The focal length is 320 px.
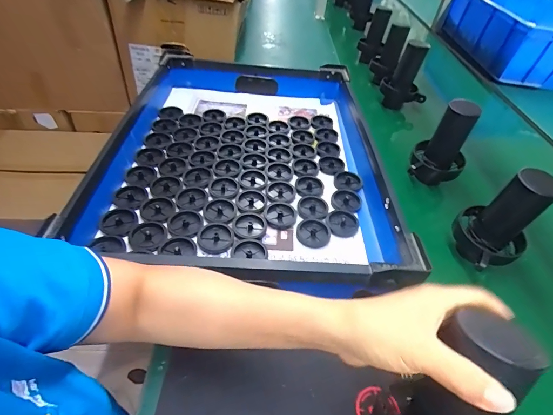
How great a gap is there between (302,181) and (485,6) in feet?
3.32

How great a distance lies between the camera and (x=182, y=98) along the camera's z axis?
780 mm

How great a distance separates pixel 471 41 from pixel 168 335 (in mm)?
1377

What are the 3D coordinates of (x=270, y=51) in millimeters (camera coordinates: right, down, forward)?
(-19, -512, 1037)

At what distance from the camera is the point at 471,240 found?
18.78 inches

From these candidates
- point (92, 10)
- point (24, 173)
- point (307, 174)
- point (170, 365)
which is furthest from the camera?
point (24, 173)

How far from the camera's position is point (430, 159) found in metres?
0.61

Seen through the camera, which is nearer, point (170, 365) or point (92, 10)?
point (170, 365)

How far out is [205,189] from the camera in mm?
532

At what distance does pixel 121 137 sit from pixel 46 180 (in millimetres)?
570

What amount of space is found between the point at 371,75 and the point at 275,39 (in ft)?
1.19

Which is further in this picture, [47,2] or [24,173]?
[24,173]

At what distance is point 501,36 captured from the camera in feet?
3.21

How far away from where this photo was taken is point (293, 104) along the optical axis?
78.7 cm

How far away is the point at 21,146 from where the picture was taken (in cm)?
96.6

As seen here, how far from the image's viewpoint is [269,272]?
0.36 m

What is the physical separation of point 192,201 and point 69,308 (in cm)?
30.0

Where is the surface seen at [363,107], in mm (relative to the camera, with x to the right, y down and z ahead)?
(286, -327, 1035)

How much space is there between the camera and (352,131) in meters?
0.70

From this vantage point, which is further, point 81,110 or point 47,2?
point 81,110

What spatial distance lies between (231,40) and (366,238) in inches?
30.80

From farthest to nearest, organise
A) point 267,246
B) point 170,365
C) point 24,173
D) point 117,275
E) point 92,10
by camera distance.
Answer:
point 24,173 → point 92,10 → point 267,246 → point 170,365 → point 117,275

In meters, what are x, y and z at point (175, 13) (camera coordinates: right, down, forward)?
(-0.243, -0.467, 0.760)
